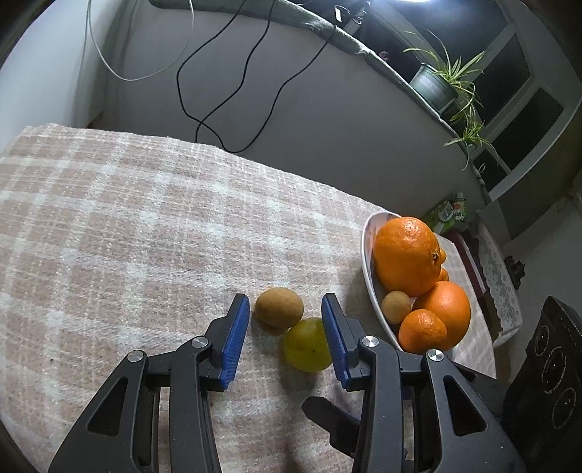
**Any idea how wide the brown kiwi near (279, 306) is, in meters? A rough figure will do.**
Around 0.03 meters across.

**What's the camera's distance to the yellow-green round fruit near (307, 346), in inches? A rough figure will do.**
Somewhere near 4 inches.

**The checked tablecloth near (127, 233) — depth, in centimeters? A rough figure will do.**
Somewhere near 12 centimeters.

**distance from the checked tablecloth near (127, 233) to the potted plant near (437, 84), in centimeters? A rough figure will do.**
About 75 centimeters, straight-line.

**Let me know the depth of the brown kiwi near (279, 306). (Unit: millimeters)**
The brown kiwi near (279, 306) sits about 123 millimeters away.

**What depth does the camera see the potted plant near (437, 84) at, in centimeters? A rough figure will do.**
41 centimeters, roughly.

